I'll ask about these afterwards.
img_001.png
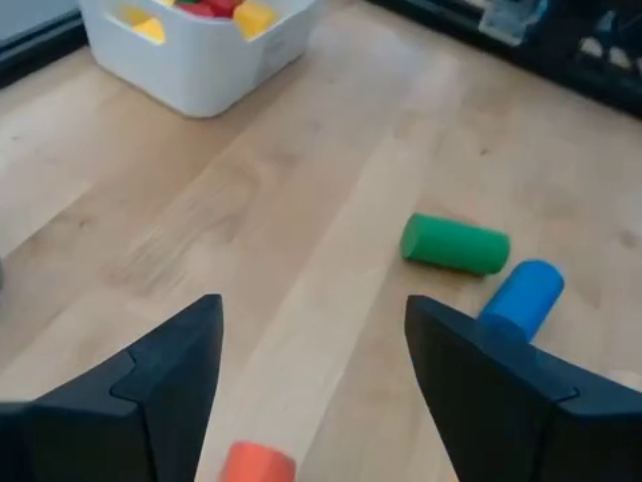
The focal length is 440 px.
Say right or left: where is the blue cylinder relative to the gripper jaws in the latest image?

Right

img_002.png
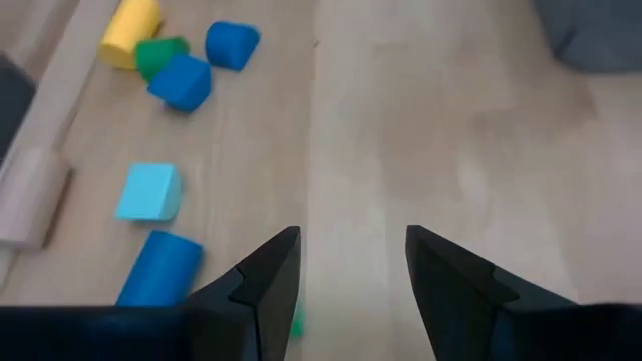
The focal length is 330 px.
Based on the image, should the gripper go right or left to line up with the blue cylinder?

Left

